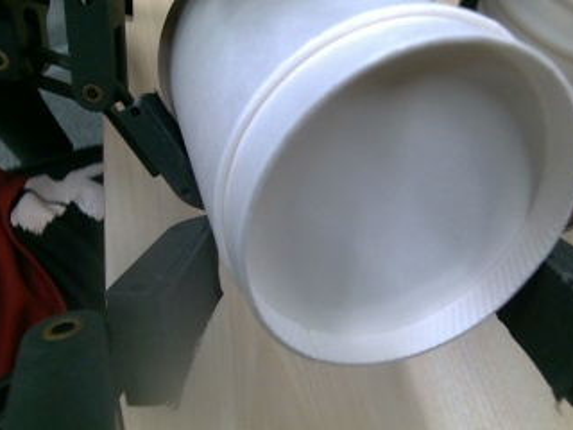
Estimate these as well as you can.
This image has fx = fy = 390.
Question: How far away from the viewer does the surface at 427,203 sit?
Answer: The depth is 6.9 centimeters.

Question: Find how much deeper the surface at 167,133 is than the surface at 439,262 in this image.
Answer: 3.8 centimeters, approximately.

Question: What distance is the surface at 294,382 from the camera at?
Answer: I'd estimate 16.9 centimeters.

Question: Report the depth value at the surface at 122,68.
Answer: Close to 11.3 centimeters.

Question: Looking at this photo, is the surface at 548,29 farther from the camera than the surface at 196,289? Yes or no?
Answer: Yes

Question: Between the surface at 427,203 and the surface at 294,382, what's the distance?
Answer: That's roughly 12.7 centimeters.

